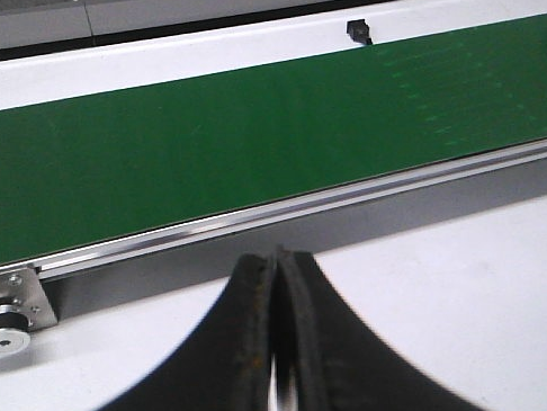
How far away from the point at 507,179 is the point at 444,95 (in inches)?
3.85

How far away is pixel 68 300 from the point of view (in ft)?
1.298

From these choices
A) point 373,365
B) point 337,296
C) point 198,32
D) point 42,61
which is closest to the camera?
point 373,365

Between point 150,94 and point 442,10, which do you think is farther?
point 442,10

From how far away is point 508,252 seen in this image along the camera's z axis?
16.62 inches

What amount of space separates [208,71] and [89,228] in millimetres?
271

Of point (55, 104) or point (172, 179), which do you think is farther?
point (55, 104)

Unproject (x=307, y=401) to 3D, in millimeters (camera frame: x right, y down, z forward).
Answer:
(4, 24, 71)

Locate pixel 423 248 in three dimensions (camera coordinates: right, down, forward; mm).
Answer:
(114, 32, 424)

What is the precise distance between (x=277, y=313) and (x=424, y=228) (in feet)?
1.121

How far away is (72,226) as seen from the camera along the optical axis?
0.350m

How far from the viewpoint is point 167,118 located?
41.6cm

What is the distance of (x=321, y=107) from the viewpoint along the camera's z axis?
16.71 inches

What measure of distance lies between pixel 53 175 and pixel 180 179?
0.286ft

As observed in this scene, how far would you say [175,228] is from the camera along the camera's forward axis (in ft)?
1.152

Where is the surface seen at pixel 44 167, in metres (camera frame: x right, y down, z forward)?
(-0.159, -0.027, 0.383)

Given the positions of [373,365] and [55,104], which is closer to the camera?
[373,365]

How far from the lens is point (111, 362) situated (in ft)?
1.205

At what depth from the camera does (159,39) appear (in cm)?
60.7

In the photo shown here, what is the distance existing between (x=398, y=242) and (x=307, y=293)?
1.114ft

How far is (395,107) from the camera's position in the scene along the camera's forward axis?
16.70 inches

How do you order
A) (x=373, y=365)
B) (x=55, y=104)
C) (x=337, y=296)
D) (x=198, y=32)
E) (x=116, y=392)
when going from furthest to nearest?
(x=198, y=32)
(x=55, y=104)
(x=116, y=392)
(x=337, y=296)
(x=373, y=365)

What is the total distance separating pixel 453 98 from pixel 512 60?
8.1 cm
